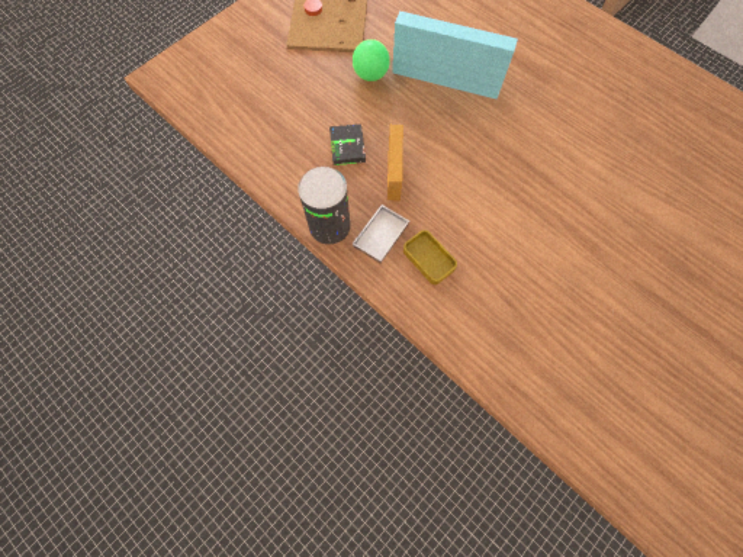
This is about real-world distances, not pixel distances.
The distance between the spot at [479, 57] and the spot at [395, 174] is 256 mm.
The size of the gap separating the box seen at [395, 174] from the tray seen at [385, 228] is 16 mm.
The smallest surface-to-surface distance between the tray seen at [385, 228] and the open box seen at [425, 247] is 16 mm.
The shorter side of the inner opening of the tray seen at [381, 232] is 48 mm.
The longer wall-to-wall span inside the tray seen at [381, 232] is 78 mm.
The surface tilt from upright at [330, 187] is 90 degrees.
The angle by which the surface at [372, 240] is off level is 1 degree.
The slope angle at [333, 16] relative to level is 2 degrees.
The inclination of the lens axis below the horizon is 69 degrees.
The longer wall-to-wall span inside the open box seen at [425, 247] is 74 mm.
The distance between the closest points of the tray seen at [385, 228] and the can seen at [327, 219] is 17 mm.
